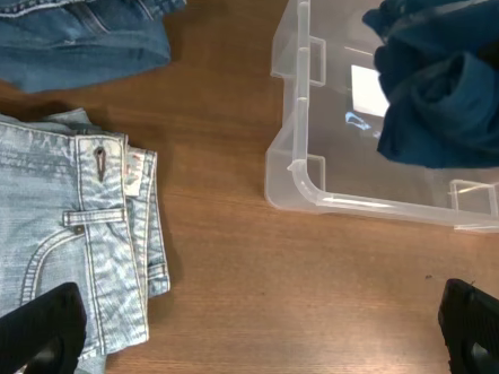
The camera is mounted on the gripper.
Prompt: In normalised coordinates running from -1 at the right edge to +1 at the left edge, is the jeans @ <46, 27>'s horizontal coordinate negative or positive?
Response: positive

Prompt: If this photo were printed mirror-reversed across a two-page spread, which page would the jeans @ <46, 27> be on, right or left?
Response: right

